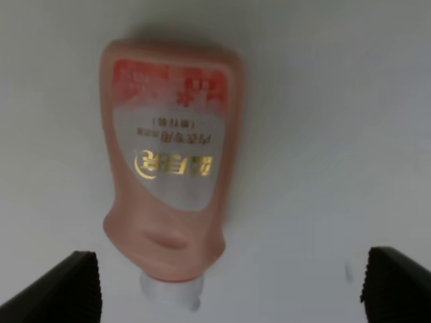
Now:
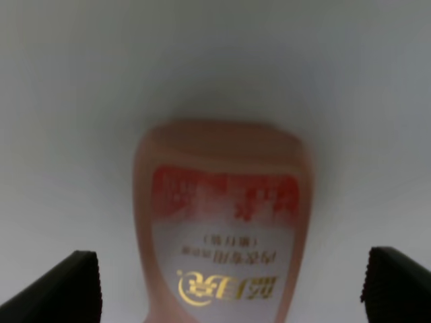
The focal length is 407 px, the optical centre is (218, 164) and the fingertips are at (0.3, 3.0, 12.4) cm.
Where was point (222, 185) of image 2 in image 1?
[165, 75]
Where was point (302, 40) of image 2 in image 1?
out of view
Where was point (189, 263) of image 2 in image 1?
[142, 142]
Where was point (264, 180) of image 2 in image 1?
[199, 72]
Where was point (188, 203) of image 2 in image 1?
[139, 91]
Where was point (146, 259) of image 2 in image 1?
[109, 142]
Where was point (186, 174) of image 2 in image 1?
[137, 66]
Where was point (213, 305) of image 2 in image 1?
[162, 179]
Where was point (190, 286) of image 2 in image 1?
[144, 162]
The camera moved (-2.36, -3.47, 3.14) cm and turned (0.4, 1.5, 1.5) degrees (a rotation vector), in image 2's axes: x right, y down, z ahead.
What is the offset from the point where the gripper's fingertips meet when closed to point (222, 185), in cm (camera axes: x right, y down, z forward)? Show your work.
In image 1: (165, 75)
Lens distortion: small
Without the rotation = (165, 75) rotated by (-0.4, -1.5, -1.5) degrees = (152, 79)
Shift in y = 79 - 185 = -106 px
Pixels from centre = 79 - 164 = -85 px
Depth = (focal length * move down - pixels from centre * move ahead) / shift = (407 * (-3.47) - (-85) * 3.14) / (-106) = (-1412.29 - (-266.9)) / (-106) = -1145.39 / (-106) = 10.8 cm
Right of the camera = (x - centre x) * depth / focal length = (222 - 218) * 10.8 / 407 = 0.1 cm
Down from the camera = (y - centre y) * depth / focal length = (185 - 164) * 10.8 / 407 = 0.6 cm
From the fingertips = (right, down, depth) - fingertips = (0.1, 0.6, 10.8) - (0.3, 3.0, 12.4) = (-0.2, -2.4, -1.6) cm
Between the fingers? no
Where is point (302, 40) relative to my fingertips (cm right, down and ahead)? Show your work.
In image 1: out of view, so can't triangulate
Depth ~ 12.5 cm
Right of the camera = (x - centre x) * depth / focal length = (302 - 218) * 12.5 / 407 = 2.6 cm
Down from the camera = (y - centre y) * depth / focal length = (40 - 164) * 12.5 / 407 = -3.8 cm
From the fingertips = (right, down, depth) - fingertips = (2.6, -3.8, 12.5) - (0.3, 3.0, 12.4) = (2.3, -6.8, 0.1) cm
Between the fingers? no
